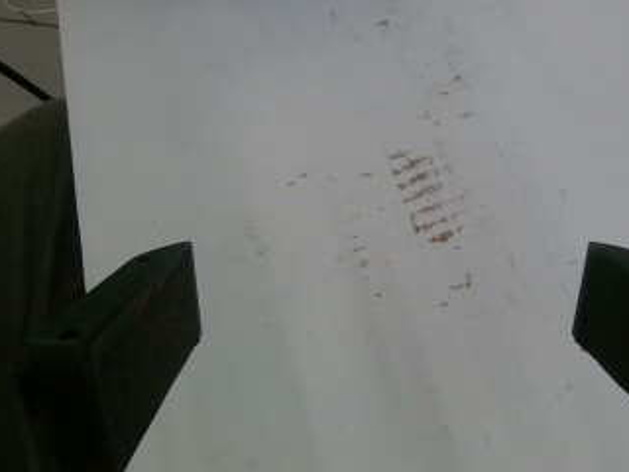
Pixel <242, 284> to pixel <138, 266>, how far in mm?
203
Can you estimate how far pixel <506, 305> is from pixel <354, 233> in mm?
107
Estimate the distance between the camera and pixel <431, 384>. (Unit: mm)
252
When you look at this picture and think about how far things are from the camera, which would you say is nearer, pixel <468, 364> or pixel <138, 266>?
pixel <138, 266>
How far back from the lens is pixel <354, 233> in mm?
287
I need to know: is pixel <242, 284> over 200 millimeters from the camera? Yes or no?
Yes.
How far does the camera sit from pixel <122, 404> in mm?
67
